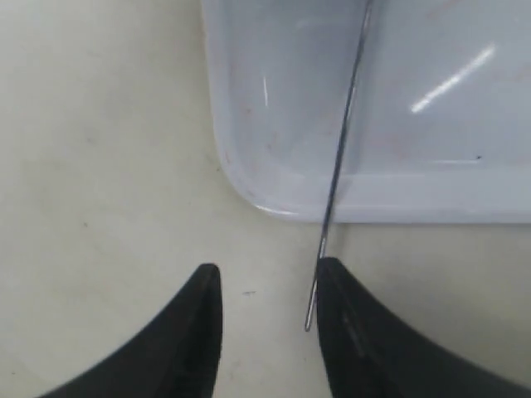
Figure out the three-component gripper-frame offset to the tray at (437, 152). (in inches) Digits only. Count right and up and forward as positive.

[2.3, 1.3, 1.4]

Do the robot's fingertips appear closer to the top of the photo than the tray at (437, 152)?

no

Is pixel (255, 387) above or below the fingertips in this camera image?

below

